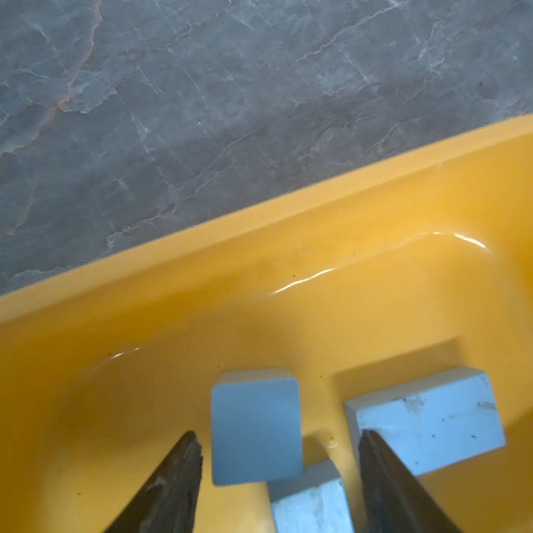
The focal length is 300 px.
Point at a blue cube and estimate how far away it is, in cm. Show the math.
Pixel: (254, 429)
Edge pixels: (211, 429), (301, 425)
Size in pixels = √((301 - 211)² + (429 - 425)²) = 90 px
Physical size ≈ 3.0 cm
Depth = focal length × physical size / size in pixels = 300 × 3.0 / 90 = 10.0 cm
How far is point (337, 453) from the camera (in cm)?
12.8
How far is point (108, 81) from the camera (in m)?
0.14
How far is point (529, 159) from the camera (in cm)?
9.6
